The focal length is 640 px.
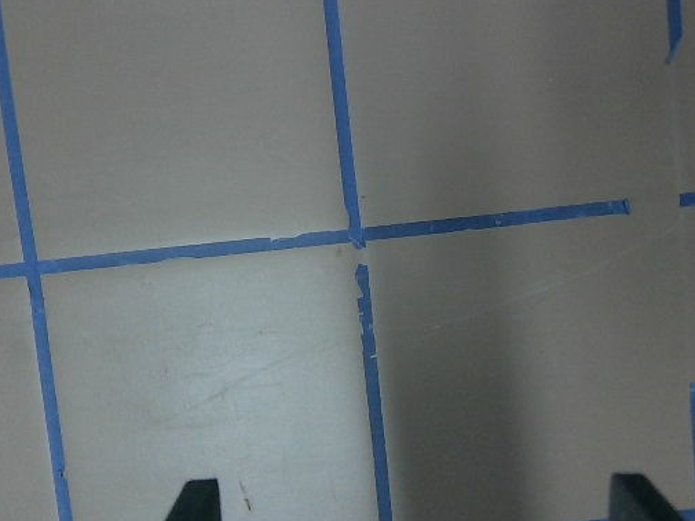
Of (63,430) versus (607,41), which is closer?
(607,41)

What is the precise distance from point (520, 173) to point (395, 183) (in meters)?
0.090

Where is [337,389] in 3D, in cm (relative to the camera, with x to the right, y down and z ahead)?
(-0.7, 9.6, 47.3)

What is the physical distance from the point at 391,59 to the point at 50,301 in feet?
0.997

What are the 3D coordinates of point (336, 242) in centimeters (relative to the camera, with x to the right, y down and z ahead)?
(-0.8, -1.3, 46.5)

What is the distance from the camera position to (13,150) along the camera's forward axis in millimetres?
464

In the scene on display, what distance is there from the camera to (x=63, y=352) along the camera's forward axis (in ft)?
1.559

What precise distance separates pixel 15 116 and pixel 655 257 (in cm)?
47.3

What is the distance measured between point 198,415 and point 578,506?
29.3 cm

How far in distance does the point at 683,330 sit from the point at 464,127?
22.0 cm

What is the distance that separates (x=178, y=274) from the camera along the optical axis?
469 mm

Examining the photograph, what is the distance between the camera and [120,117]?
46.1 cm

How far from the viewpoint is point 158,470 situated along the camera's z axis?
48.1 centimetres

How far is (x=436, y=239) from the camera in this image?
46.3 centimetres

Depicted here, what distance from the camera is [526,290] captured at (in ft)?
1.522

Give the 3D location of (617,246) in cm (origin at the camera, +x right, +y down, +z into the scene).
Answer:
(19.6, -1.0, 46.0)

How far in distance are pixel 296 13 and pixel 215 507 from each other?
38.7 cm

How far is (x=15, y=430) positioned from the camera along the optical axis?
480 mm

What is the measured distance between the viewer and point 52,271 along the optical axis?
0.471 meters
